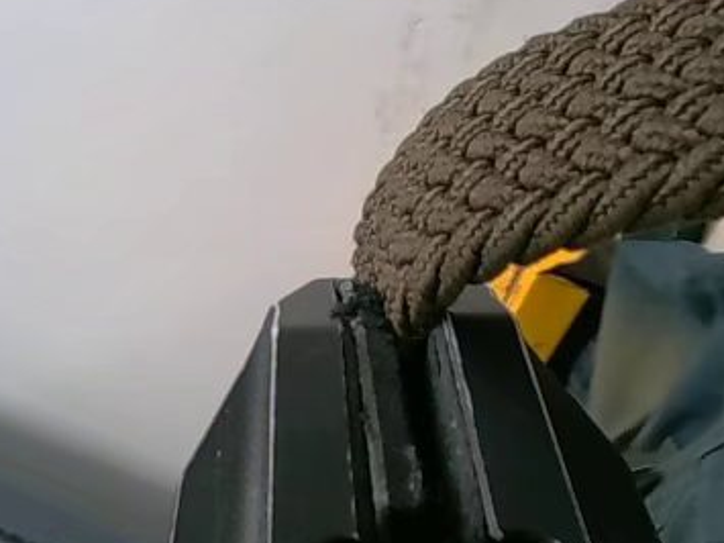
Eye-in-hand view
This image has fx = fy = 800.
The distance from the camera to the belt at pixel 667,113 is 7.0 cm.
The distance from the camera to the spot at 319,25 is 65.3 cm.
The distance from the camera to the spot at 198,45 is 68.8 cm.
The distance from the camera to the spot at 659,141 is 6.9 cm.
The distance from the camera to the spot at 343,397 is 6.7 cm.
